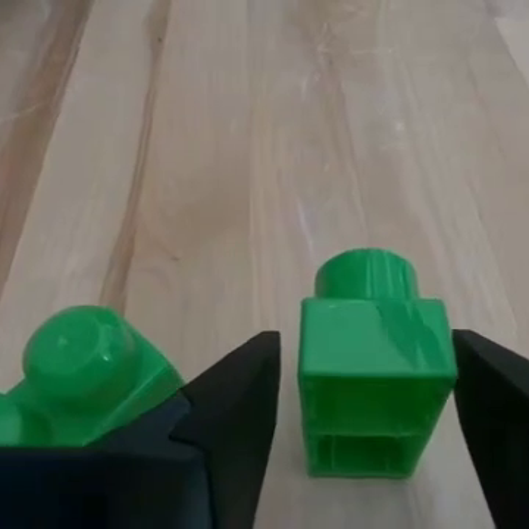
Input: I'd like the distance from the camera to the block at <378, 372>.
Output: Approximately 9.0 centimetres.
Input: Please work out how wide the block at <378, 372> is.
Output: Approximately 3.0 centimetres.
